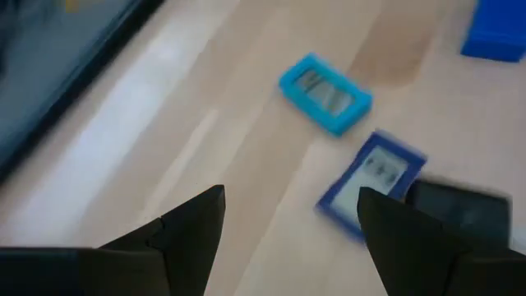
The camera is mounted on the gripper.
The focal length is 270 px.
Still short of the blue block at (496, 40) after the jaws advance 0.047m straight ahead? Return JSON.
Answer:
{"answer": true}
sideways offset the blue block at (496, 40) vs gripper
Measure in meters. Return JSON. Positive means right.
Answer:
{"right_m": 0.143}
